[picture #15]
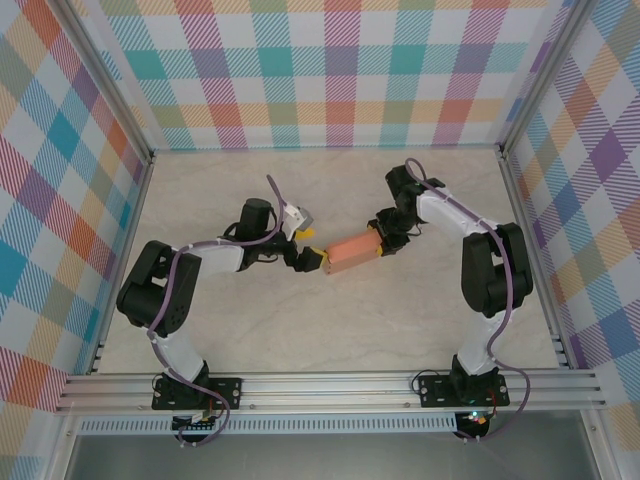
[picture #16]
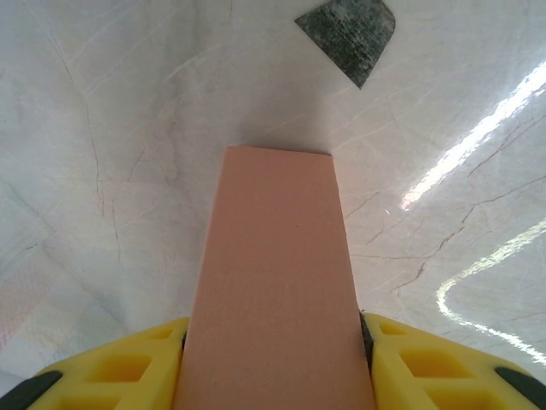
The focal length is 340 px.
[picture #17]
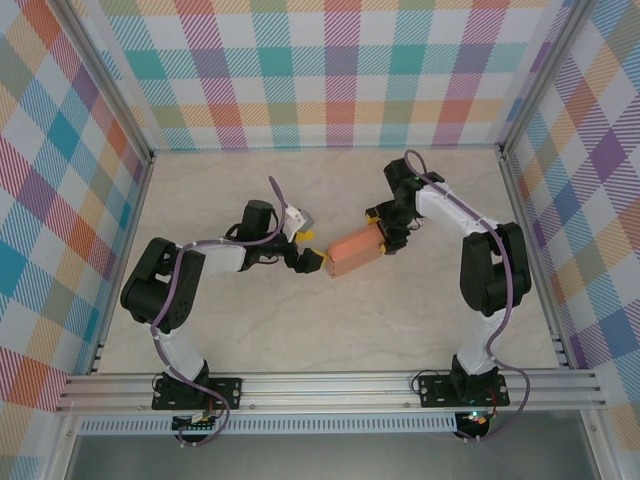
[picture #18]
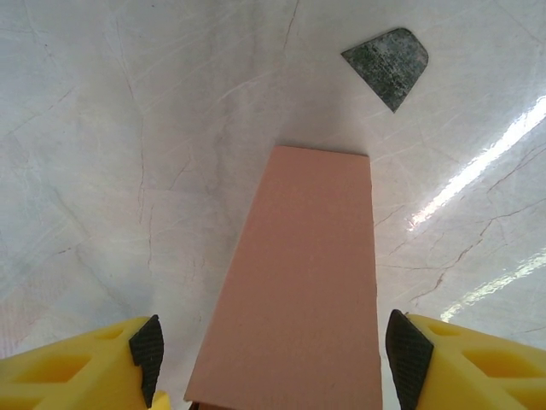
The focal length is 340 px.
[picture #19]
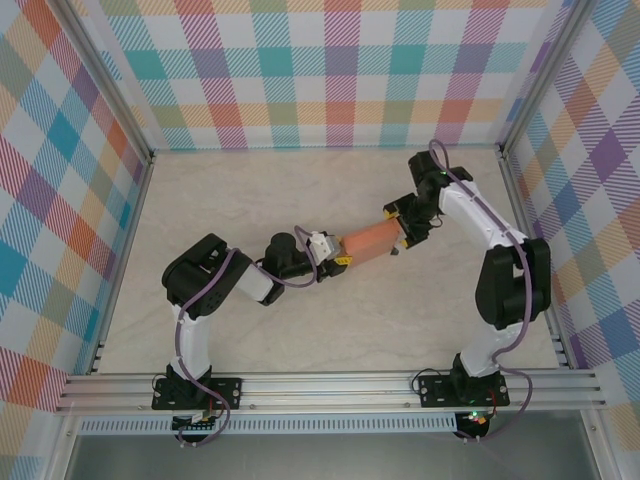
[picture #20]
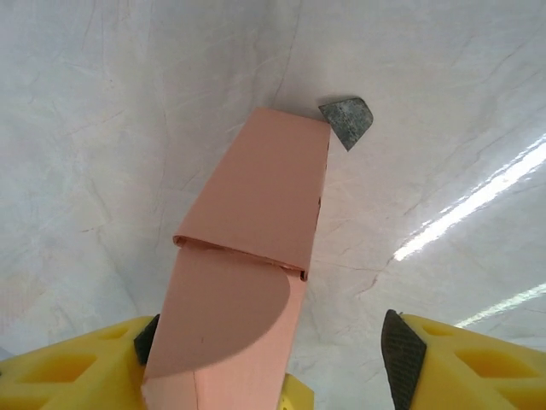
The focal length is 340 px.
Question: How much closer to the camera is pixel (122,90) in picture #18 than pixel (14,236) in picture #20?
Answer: 213 mm

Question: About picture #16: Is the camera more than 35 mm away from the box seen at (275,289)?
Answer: Yes

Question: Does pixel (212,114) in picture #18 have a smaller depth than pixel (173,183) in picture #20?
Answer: Yes

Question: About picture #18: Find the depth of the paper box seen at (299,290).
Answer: ~85 mm

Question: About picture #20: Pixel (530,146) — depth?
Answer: ~151 mm

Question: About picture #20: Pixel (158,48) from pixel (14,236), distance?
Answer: ~302 mm

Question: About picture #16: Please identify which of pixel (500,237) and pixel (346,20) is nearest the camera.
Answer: Pixel (346,20)

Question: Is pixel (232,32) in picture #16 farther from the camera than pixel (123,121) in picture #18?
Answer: No

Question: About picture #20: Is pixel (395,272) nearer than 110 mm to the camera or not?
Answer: No

